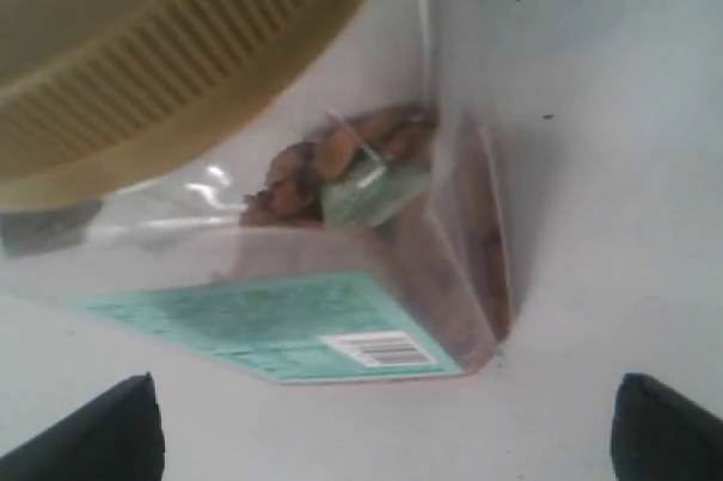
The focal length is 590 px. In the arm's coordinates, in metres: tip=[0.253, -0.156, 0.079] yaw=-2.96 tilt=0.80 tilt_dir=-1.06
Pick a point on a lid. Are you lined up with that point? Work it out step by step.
Lid: pixel (121, 88)
Where the gripper would land if lowered straight down: (465, 448)
Gap right in the image ~ -0.006 m
Gap up in the image ~ 0.025 m
Image right, in the arm's axes = (cos(yaw), sin(yaw)) = (cos(-2.96), sin(-2.96)) = (-0.984, -0.181)
Image up, in the arm's axes = (-sin(yaw), cos(yaw)) = (0.181, -0.984)
Move = gap right * image right + gap up * image up = -0.006 * (-0.984, -0.181) + 0.025 * (0.181, -0.984) = (0.010, -0.024) m
Target = tip + move = (0.253, -0.156) + (0.010, -0.024) = (0.263, -0.180) m
Distance to move = sqrt(0.010**2 + (-0.024)**2) = 0.026 m
Lined up (within 0.02 m)? 0.026 >= 0.02, so no
